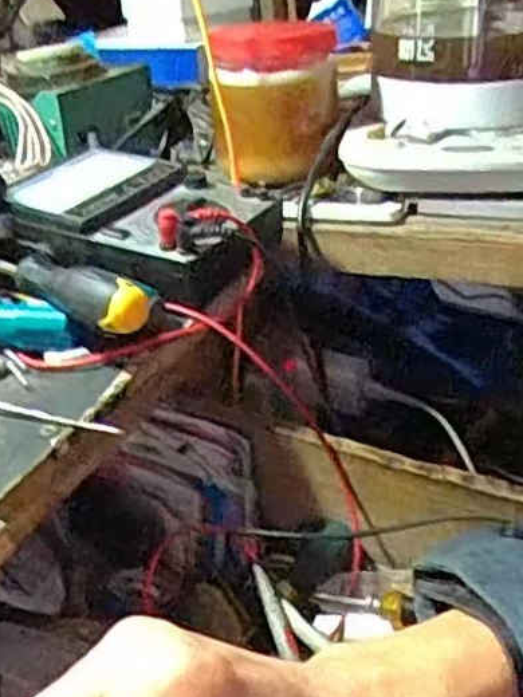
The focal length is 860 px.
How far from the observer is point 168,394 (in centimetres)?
54.6

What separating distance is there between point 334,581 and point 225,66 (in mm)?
351

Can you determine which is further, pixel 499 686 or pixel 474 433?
pixel 474 433

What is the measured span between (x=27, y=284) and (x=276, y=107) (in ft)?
0.756

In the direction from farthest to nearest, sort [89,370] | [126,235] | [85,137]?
[85,137] → [126,235] → [89,370]

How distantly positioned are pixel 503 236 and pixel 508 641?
0.937ft

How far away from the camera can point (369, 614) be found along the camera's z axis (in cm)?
48.1

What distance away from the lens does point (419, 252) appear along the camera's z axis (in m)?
0.548

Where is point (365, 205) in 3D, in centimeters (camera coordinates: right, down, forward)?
(6.8, -9.4, 56.7)

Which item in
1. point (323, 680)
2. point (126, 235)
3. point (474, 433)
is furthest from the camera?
point (474, 433)

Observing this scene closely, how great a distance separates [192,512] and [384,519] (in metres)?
0.119

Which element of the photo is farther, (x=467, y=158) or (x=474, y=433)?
(x=474, y=433)

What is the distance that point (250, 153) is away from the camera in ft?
2.004

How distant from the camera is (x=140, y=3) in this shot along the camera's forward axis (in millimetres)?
808

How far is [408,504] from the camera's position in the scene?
50.3 cm

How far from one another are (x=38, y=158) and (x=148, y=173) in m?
0.134

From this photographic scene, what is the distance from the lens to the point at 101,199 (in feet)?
1.694

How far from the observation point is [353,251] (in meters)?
0.567

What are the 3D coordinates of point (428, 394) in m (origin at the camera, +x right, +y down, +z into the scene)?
(0.169, 0.047, 0.879)

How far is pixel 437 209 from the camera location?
55.4cm

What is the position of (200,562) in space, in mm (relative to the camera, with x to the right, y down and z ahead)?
(-38, 132, 532)

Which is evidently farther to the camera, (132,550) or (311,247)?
(311,247)

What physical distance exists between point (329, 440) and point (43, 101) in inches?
13.62
